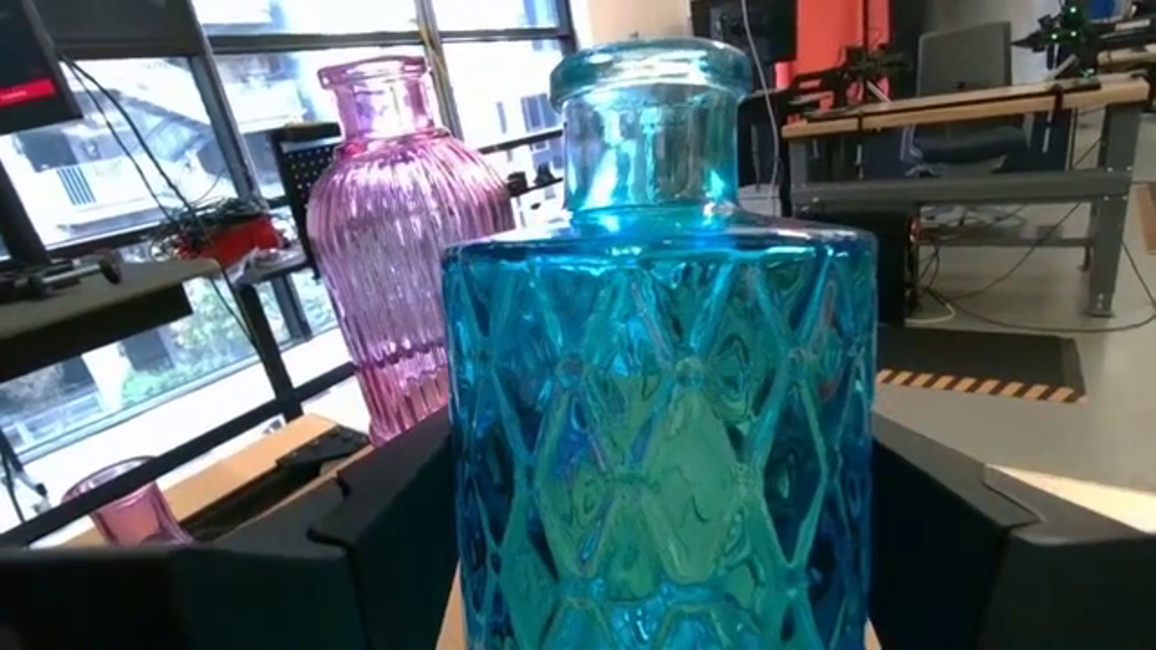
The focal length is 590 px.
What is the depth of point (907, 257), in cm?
234.2
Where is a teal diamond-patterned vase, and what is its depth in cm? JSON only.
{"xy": [660, 398], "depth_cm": 6.9}
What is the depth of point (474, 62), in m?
3.847
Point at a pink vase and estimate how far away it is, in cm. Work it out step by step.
Location: (401, 237)
Endpoints: (318, 266), (508, 207)
Size in pixels = sqrt((508 - 318)^2 + (266 - 207)^2) = 199 px
Actual size ≈ 5.9 cm
Depth = focal length * actual size / size in pixels = 590 * 5.9 / 199 = 17.5 cm
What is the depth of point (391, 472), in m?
0.075
